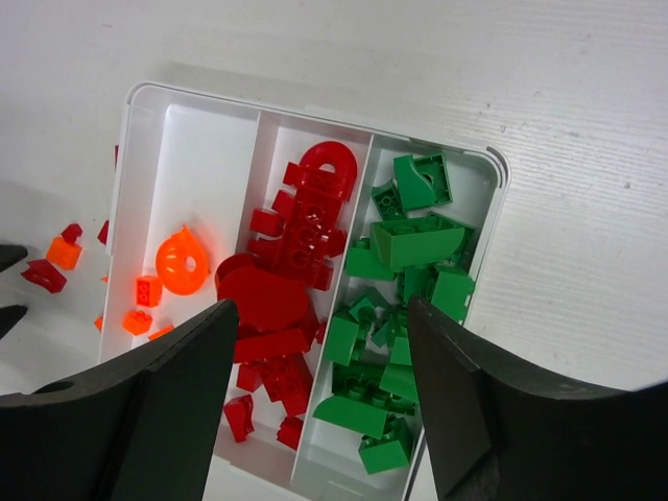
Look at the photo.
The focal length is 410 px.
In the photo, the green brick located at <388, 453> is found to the right of the gripper.
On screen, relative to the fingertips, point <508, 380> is lower.
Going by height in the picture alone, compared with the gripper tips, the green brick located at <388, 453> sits lower.
